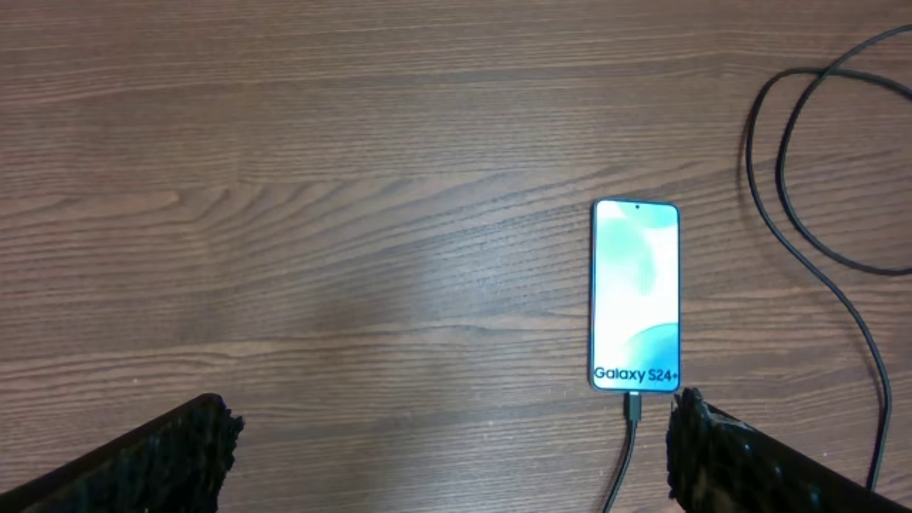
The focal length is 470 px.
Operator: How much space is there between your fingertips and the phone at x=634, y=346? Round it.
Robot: About 13 inches.
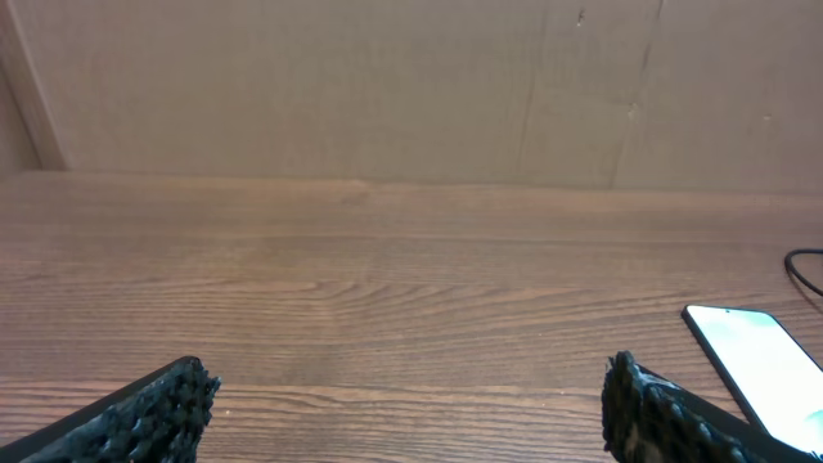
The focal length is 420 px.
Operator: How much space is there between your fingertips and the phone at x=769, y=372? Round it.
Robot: About 14 inches.
